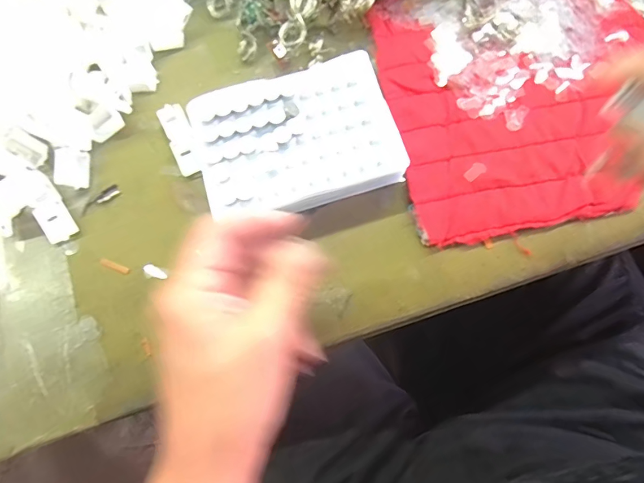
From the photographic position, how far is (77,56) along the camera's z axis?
0.330m

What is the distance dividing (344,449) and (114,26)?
388 millimetres

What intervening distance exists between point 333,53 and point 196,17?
0.393 feet

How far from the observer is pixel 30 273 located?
301 mm

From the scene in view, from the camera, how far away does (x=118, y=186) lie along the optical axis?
12.50 inches

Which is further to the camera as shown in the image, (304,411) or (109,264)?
(304,411)

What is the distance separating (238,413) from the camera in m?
0.182

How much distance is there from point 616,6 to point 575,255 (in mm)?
208

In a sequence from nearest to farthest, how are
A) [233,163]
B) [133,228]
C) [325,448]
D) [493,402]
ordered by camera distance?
[233,163]
[133,228]
[325,448]
[493,402]

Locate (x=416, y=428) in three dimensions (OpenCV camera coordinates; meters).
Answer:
(0.091, 0.180, 0.412)

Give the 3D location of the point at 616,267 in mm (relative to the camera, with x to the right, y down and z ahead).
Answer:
(268, 24, 389)

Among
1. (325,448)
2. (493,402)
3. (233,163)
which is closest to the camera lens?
(233,163)

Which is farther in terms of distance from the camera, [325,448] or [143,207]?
[325,448]

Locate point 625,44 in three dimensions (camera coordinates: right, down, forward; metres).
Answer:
(0.228, -0.148, 0.322)

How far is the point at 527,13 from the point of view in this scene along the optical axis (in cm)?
32.8

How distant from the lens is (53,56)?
32.6 cm

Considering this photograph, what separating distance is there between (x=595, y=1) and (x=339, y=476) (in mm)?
423

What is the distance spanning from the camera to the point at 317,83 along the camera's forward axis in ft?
0.981

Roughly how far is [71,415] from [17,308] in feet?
0.277

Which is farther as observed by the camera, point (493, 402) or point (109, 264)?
point (493, 402)

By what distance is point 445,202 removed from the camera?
0.291 meters

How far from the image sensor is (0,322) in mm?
292

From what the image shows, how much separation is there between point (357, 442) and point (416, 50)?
0.316m
